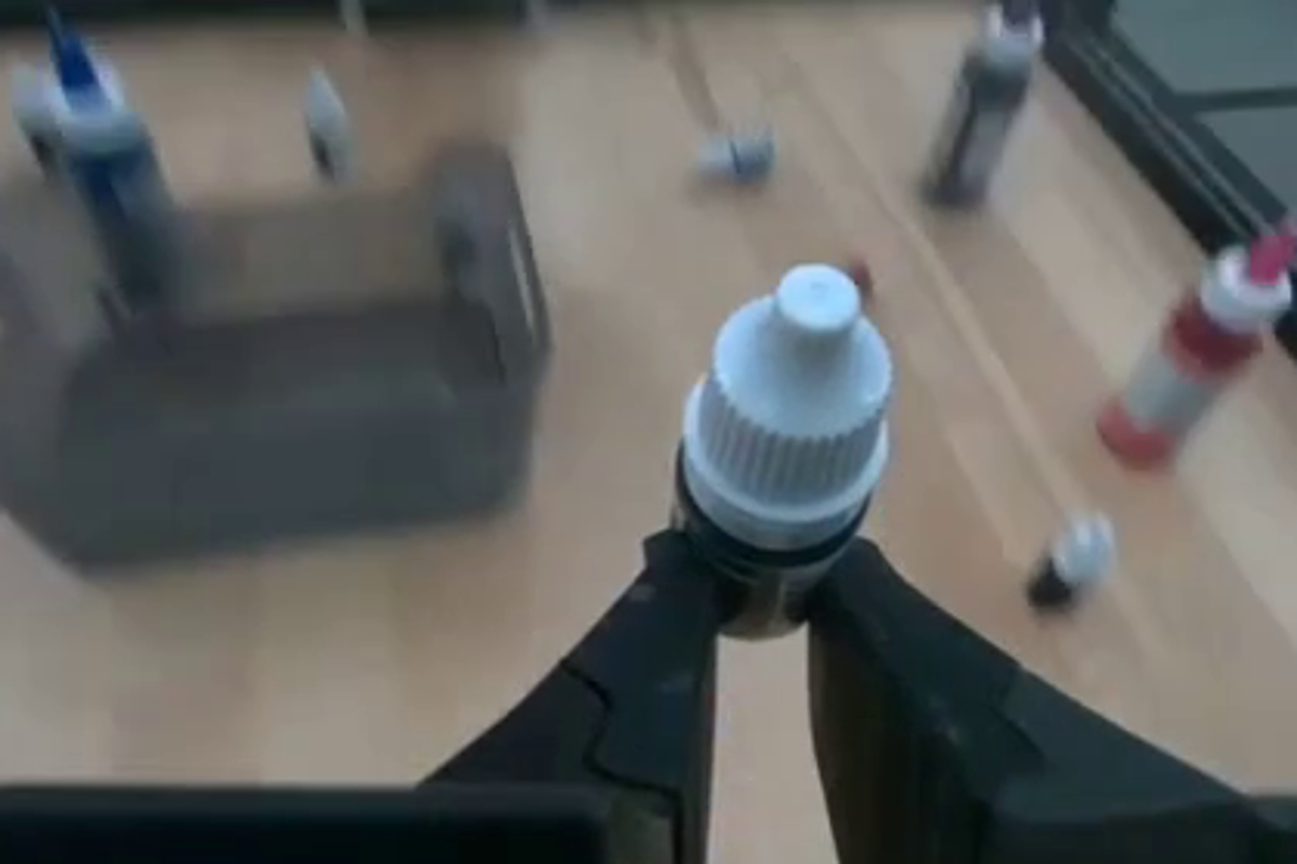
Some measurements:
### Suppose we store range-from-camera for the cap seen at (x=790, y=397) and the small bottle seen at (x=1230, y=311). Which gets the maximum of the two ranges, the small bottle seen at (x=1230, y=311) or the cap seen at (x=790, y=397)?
The small bottle.

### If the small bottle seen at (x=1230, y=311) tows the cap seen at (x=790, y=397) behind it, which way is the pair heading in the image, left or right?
Right.

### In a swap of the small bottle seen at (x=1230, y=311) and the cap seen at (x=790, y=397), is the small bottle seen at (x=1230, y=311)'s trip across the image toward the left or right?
Left.

